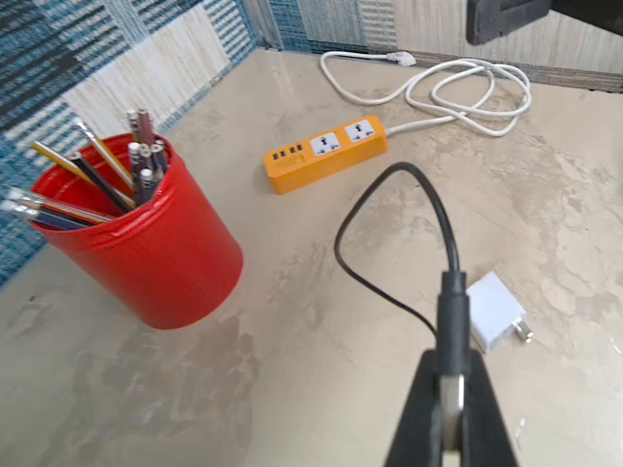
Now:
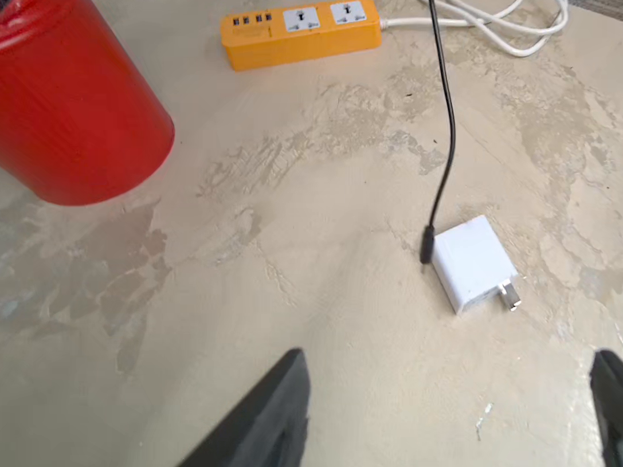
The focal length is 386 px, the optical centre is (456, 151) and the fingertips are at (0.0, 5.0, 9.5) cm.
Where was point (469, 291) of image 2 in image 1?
[491, 332]
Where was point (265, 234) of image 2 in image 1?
[327, 320]
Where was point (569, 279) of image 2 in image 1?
[568, 309]
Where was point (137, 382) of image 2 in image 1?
[255, 454]
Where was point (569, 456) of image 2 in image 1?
[591, 447]
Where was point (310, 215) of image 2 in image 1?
[359, 298]
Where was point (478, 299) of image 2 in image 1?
[500, 337]
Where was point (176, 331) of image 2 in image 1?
[275, 410]
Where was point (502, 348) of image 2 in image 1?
[525, 373]
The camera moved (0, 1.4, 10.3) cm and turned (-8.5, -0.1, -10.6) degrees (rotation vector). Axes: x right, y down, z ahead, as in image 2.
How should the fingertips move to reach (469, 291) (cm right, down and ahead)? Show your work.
Match in image 1: (491, 332)
Lens distortion: small, but non-square pixels can throw off triangulation
Depth by eye ≈ 26.9 cm
Right of the camera ≈ 1.0 cm
Down from the camera ≈ 9.1 cm
From the fingertips = (right, down, depth) - fingertips = (1.0, 9.1, 26.9) - (0.0, 5.0, 9.5) = (1.0, 4.1, 17.4) cm
If I closed now, would that point be between the fingertips? no
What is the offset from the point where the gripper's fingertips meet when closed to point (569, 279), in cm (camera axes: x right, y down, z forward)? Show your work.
Match in image 1: (568, 309)
Lens distortion: small, but non-square pixels can throw off triangulation
Depth by eye ≈ 31.1 cm
Right of the camera ≈ 9.2 cm
Down from the camera ≈ 9.7 cm
From the fingertips = (right, down, depth) - fingertips = (9.2, 9.7, 31.1) - (0.0, 5.0, 9.5) = (9.2, 4.7, 21.6) cm
If I closed now, would that point be between the fingertips? no
